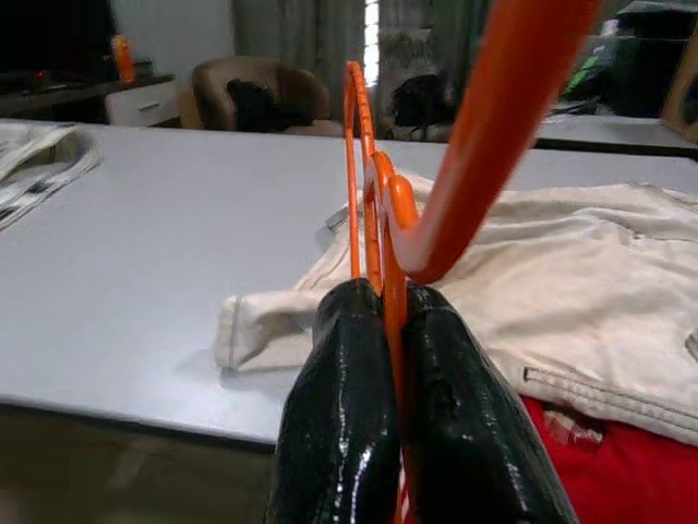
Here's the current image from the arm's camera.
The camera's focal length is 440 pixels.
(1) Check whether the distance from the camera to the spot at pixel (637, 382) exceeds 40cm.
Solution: no
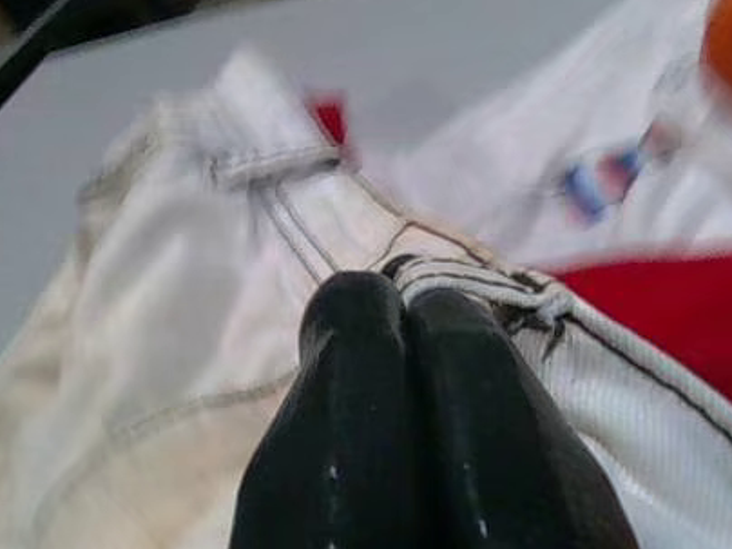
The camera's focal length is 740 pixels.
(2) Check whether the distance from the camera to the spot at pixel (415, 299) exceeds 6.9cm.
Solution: yes
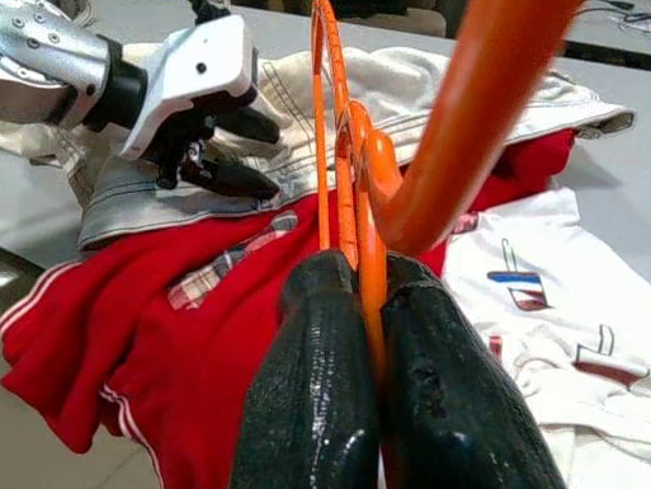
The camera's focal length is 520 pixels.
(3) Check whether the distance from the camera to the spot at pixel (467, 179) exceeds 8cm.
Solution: no
